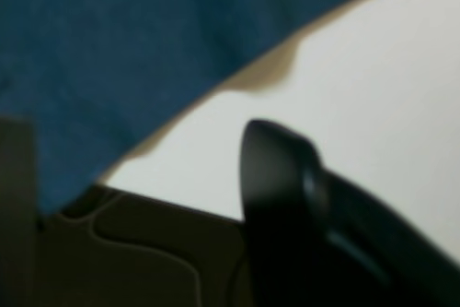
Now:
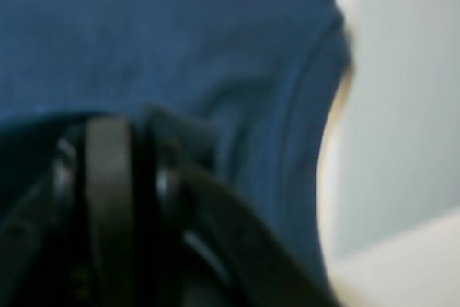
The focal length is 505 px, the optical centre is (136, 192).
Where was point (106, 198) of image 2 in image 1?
moved
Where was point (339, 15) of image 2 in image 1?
out of view
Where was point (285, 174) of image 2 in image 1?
out of view
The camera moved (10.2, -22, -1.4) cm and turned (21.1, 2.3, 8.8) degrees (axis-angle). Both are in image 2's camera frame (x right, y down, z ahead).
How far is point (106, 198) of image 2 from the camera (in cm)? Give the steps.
Match in image 1: it moved, so can't triangulate
Estimated depth: about 9.4 cm
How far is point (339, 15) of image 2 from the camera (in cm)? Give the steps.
Match in image 1: out of view, so can't triangulate
Estimated depth: about 26.4 cm
